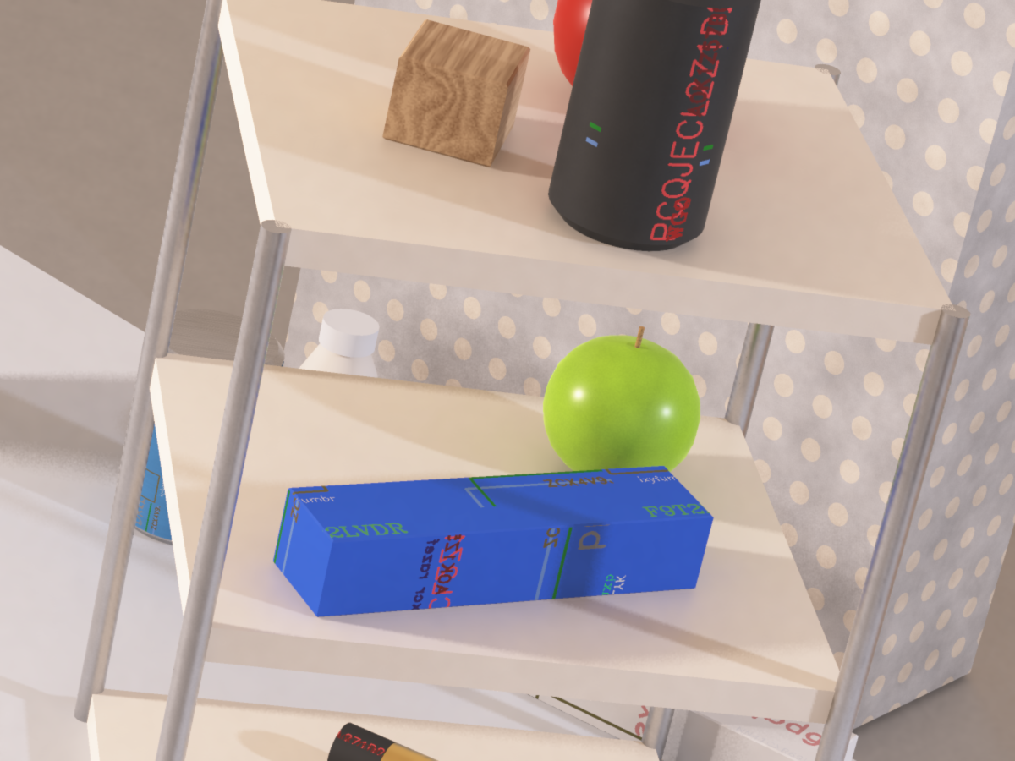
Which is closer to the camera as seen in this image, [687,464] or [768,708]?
[768,708]

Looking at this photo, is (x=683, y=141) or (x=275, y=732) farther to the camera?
(x=275, y=732)

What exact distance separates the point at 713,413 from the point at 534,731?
1.603m

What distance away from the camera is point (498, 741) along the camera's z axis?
207.2 cm

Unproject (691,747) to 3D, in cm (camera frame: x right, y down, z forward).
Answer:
(9.4, 18.7, 210.9)

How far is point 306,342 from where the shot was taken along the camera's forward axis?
3.980 metres

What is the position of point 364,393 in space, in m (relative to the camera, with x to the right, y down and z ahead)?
(-0.067, 0.006, 1.963)

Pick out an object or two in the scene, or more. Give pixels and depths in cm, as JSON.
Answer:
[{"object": "box", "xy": [490, 539], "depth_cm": 178.7}]

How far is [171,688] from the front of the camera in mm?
1748

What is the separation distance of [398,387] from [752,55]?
1630 mm

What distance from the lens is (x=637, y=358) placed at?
190.3 cm

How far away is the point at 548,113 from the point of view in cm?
182.1

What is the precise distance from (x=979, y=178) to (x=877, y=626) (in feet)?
5.556

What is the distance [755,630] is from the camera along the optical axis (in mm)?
1835

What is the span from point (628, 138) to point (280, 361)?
1.800ft

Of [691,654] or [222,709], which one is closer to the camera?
[691,654]

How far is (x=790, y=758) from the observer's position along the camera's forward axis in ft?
6.825

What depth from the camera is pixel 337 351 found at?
7.113ft
